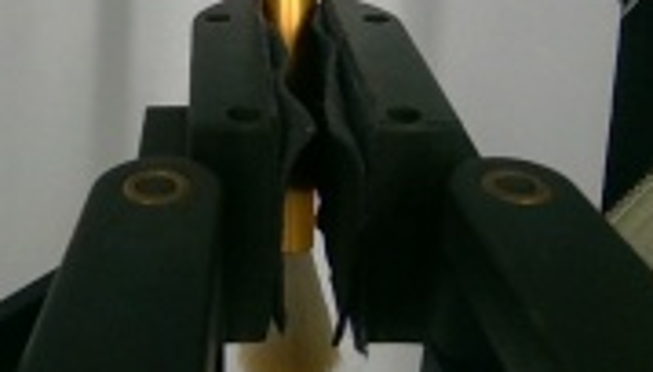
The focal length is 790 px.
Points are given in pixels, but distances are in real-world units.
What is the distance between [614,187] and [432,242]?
20.8cm

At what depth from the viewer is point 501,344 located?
65 millimetres

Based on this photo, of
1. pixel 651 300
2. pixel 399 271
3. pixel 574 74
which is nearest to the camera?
pixel 651 300

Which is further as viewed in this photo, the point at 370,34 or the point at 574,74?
the point at 574,74

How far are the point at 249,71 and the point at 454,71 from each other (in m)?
0.125

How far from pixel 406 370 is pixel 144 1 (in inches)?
4.48

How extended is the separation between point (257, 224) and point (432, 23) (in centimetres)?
13.1

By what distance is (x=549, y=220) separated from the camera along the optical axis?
2.72 inches

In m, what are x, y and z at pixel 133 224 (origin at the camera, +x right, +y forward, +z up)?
(-0.016, 0.065, -0.003)

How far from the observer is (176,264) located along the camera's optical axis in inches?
2.43

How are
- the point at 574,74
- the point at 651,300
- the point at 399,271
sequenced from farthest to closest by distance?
1. the point at 574,74
2. the point at 399,271
3. the point at 651,300

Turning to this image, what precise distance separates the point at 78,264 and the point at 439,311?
0.038 meters

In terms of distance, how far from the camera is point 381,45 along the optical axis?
3.50 inches

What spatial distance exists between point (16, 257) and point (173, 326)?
0.487 feet

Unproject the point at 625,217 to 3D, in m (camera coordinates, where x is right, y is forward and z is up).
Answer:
(0.097, 0.273, -0.009)

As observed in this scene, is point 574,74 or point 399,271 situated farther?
point 574,74

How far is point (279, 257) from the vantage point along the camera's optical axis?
0.261 feet

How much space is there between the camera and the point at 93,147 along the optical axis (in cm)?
18.8

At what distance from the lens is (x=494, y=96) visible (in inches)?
7.97

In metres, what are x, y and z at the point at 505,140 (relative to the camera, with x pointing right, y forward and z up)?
(0.044, 0.205, 0.012)

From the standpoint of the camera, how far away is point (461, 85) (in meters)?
0.201

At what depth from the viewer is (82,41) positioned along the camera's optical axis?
183 millimetres
